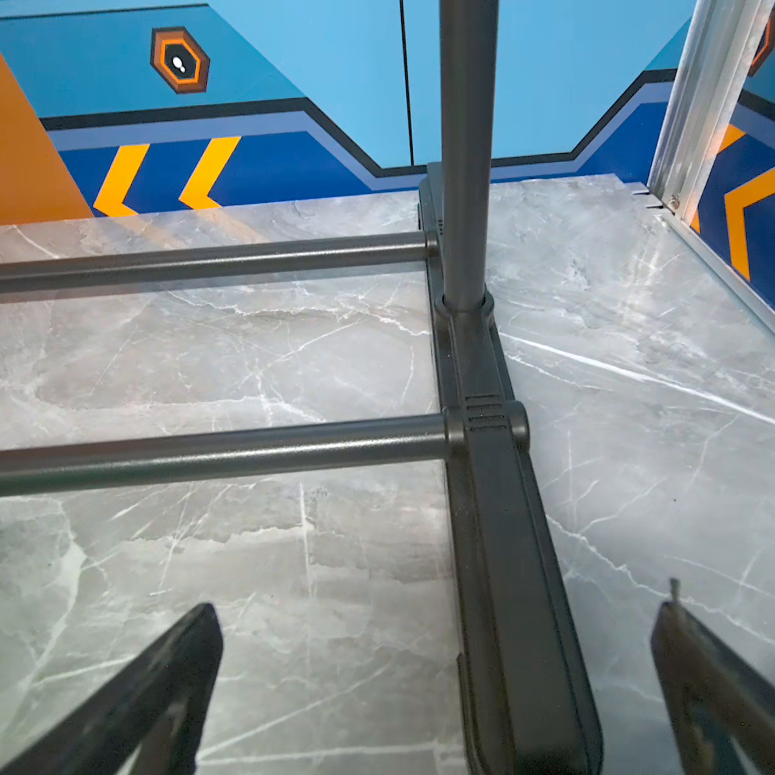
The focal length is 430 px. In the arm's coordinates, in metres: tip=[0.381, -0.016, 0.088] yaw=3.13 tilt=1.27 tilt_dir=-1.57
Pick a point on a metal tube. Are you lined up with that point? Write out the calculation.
Metal tube: pixel (473, 159)
Spot straight below the gripper: (447, 714)
Offset right in the image ≈ 0.015 m
Offset up in the image ≈ 0.161 m
Image right, in the arm's axes = (cos(yaw), sin(yaw)) = (cos(3.13), sin(3.13)) = (-1.000, 0.012)
Image up, in the arm's axes = (-sin(yaw), cos(yaw)) = (-0.012, -1.000)
Move = offset right * image right + offset up * image up = 0.015 * (-1.000, 0.012) + 0.161 * (-0.012, -1.000) = (-0.017, -0.161) m
Target = tip + move = (0.381, -0.016) + (-0.017, -0.161) = (0.364, -0.177) m
Distance to move = sqrt((-0.017)^2 + (-0.161)^2) = 0.162 m
Lined up (within 0.02 m)? 0.162 >= 0.02, so no
